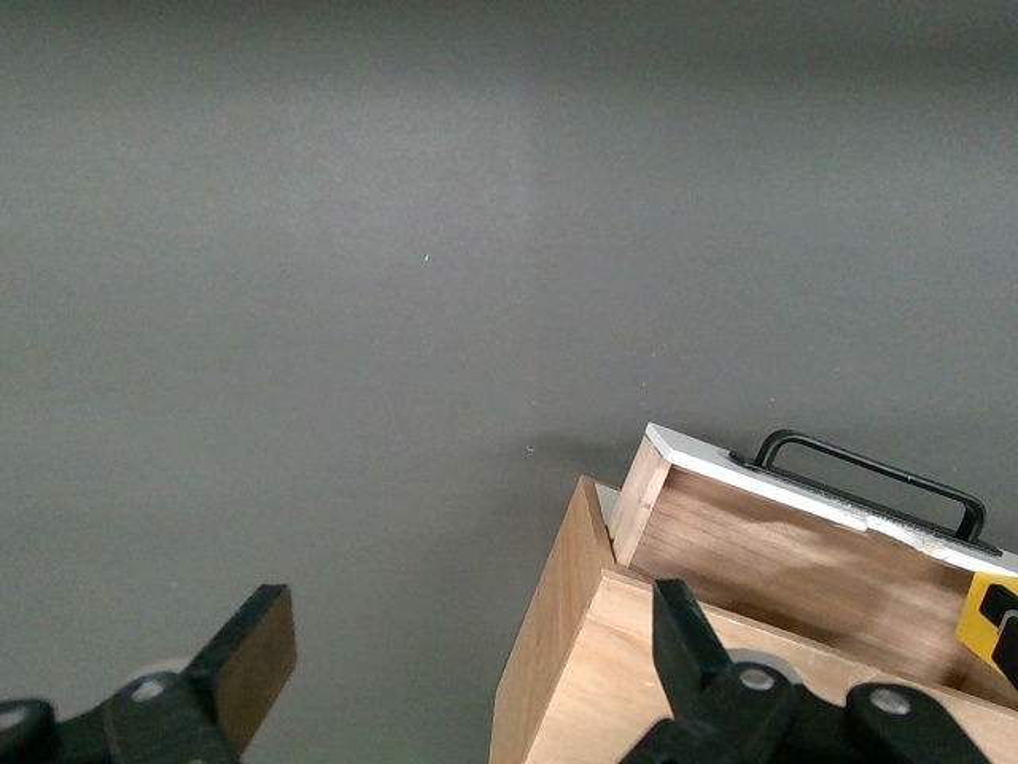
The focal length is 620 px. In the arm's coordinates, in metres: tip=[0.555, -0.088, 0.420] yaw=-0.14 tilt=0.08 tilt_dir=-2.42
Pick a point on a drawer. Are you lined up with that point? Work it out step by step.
Drawer: pixel (796, 549)
Going straight down, the gripper lands at: (527, 386)
Offset right in the picture ≈ 0.210 m
Offset up in the picture ≈ -0.113 m
Picture right, in the arm's axes = (cos(yaw), sin(yaw)) = (cos(-0.14), sin(-0.14)) = (0.990, -0.140)
Picture up, in the arm's axes = (-sin(yaw), cos(yaw)) = (0.140, 0.990)
Move = offset right × picture right + offset up × picture up = 0.210 × (0.990, -0.140) + (-0.113) × (0.140, 0.990) = (0.192, -0.141) m
Target = tip + move = (0.555, -0.088) + (0.192, -0.141) = (0.747, -0.229) m
Distance to move = √(0.192² + (-0.141)²) = 0.238 m
Lined up (within 0.02 m)? 0.238 ≥ 0.02, so no
